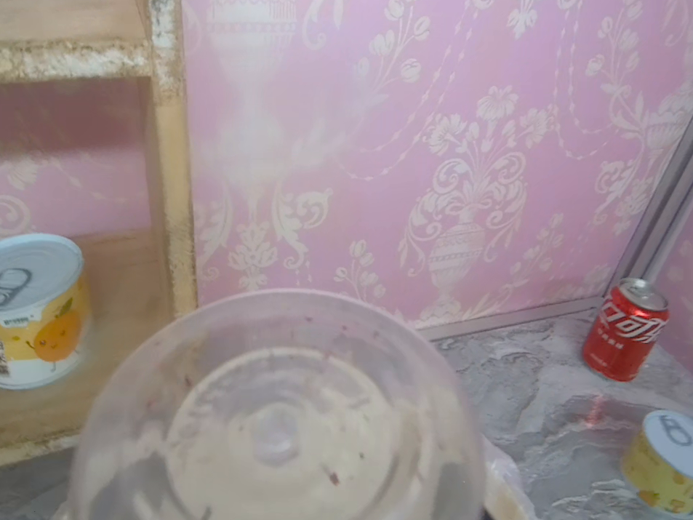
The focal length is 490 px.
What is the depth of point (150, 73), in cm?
20.6
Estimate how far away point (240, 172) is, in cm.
49.9
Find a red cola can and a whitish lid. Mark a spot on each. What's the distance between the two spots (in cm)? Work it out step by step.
Red cola can: at (630, 320), depth ~ 58.0 cm
Whitish lid: at (679, 436), depth ~ 49.8 cm
Gap in the image plane ~ 9.3 cm
Depth gap = 58.0 - 49.8 = 8.2 cm
Total distance = sqrt(gap in the image plane**2 + depth gap**2) = sqrt(9.3**2 + 8.2**2) = 12.4 cm
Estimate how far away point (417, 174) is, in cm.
56.6
